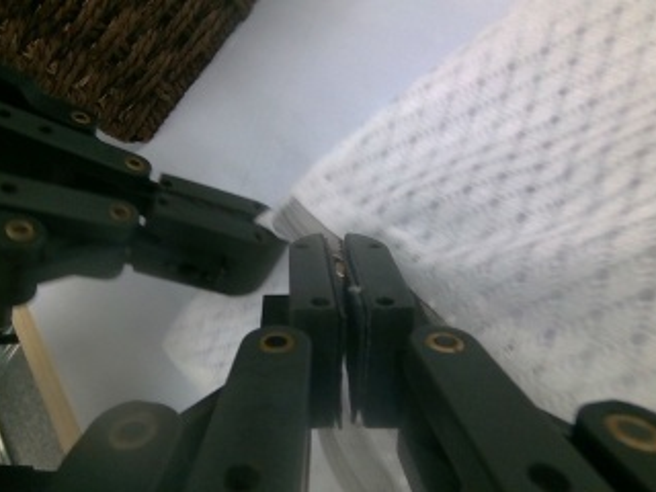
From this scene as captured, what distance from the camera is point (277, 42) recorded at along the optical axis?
19.7 cm

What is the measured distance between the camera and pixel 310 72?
0.602 feet

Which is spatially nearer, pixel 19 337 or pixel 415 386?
pixel 415 386

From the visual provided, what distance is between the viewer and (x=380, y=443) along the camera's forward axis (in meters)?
0.108

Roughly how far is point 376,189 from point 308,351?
9.0cm

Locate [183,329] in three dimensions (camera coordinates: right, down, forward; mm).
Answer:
(-57, 33, 173)

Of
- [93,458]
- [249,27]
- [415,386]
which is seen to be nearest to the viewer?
[93,458]

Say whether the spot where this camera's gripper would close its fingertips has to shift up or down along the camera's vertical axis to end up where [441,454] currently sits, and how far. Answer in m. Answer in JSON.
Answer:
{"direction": "down", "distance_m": 0.022}

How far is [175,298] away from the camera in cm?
17.9

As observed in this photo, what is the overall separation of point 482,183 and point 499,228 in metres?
0.028

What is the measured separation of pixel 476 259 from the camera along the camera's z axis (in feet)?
0.368

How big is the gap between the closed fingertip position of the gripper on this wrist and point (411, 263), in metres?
0.025

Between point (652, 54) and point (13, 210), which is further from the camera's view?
point (652, 54)

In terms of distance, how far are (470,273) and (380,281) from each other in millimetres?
33

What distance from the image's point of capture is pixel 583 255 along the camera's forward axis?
0.332 ft

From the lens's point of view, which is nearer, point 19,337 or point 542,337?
point 542,337

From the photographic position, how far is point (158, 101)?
206 mm

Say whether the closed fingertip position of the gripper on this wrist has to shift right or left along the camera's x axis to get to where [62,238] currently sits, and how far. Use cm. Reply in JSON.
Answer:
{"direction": "left", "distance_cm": 6.4}

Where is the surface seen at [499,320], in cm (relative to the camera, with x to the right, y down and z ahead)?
(3.8, 1.7, 10.3)

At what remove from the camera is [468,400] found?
0.059 meters

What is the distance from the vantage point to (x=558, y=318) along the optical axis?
9.9cm

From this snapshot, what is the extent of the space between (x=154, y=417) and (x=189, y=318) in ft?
0.405

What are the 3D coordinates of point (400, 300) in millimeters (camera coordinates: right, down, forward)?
(13, 10, 82)

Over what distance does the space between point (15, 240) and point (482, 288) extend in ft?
0.344

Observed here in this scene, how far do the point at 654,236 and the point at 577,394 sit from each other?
49 millimetres

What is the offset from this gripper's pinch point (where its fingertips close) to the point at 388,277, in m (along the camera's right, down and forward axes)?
(0.011, -0.002, -0.023)

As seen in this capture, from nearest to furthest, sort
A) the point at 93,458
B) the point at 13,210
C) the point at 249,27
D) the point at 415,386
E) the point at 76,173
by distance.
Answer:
the point at 93,458
the point at 415,386
the point at 13,210
the point at 76,173
the point at 249,27
